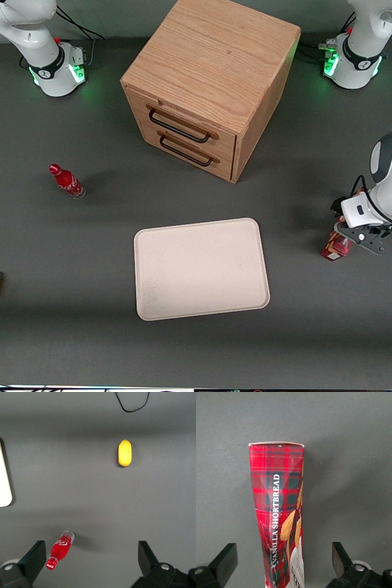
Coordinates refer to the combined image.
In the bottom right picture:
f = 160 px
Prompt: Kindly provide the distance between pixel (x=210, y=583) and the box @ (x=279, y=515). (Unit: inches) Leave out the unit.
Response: 2.3

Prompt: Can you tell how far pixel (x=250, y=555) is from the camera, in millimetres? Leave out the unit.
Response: 247

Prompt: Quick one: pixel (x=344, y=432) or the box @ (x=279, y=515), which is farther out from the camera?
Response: pixel (x=344, y=432)

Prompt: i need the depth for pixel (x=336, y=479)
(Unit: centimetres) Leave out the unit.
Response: 22.6

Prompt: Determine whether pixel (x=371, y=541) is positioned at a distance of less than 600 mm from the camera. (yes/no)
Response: yes

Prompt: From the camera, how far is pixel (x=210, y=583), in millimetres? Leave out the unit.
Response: 85

